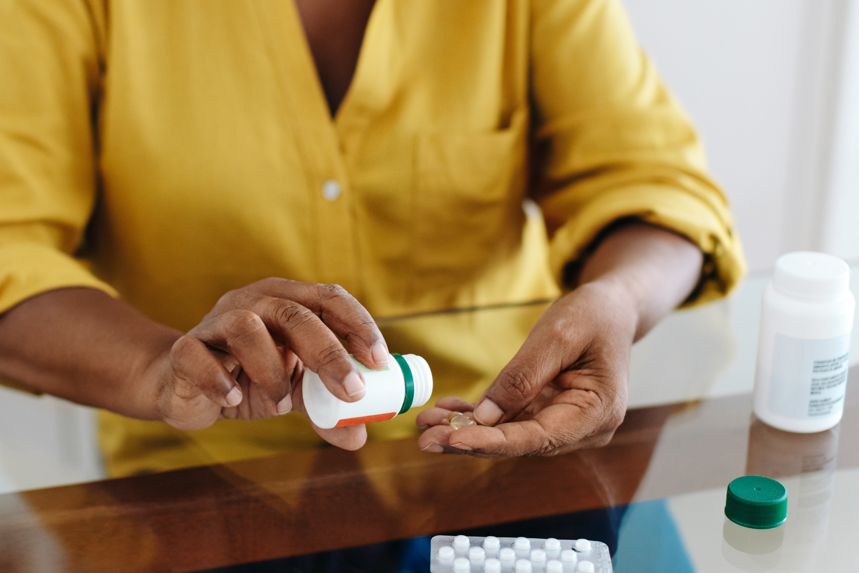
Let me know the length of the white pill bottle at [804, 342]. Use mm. That's around 100 mm.
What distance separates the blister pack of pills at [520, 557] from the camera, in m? It's about 0.741 m away.
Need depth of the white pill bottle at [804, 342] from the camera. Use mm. It's roughly 815 mm from the lens.
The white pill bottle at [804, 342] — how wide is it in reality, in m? 0.049 m
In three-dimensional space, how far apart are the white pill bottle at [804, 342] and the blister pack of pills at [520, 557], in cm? Looks like 20.9 cm.
